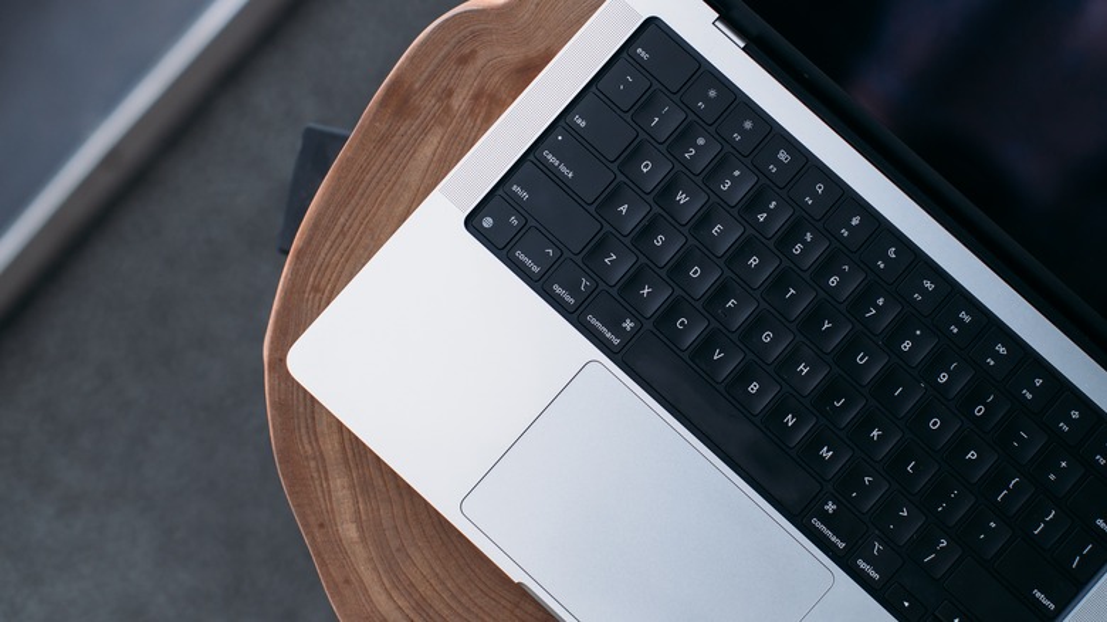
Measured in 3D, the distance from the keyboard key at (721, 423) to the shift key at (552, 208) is 11 centimetres.
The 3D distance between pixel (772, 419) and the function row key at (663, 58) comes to 15 centimetres.
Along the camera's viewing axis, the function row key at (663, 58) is 62 centimetres out.
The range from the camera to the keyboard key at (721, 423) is 62 centimetres.
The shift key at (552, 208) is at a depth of 62 centimetres.
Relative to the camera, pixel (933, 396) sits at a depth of 62 centimetres.
